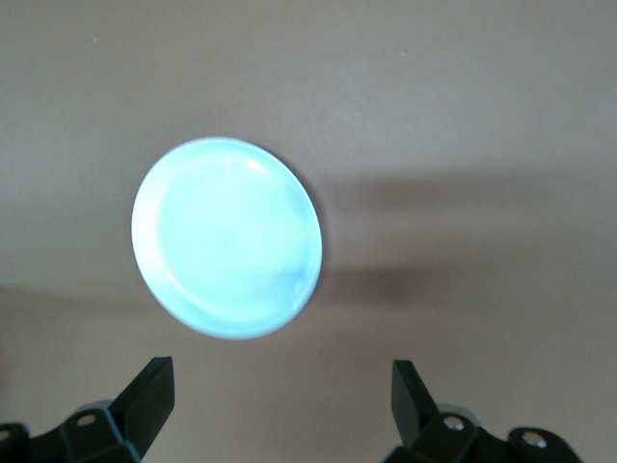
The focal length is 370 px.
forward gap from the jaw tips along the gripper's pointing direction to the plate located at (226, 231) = 19.5 cm.
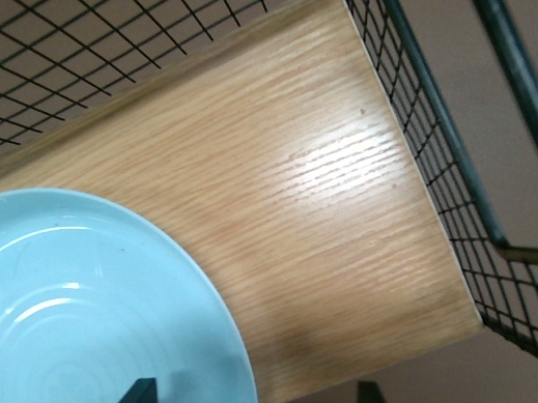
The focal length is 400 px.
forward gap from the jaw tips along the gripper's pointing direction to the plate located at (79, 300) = 2.3 cm.
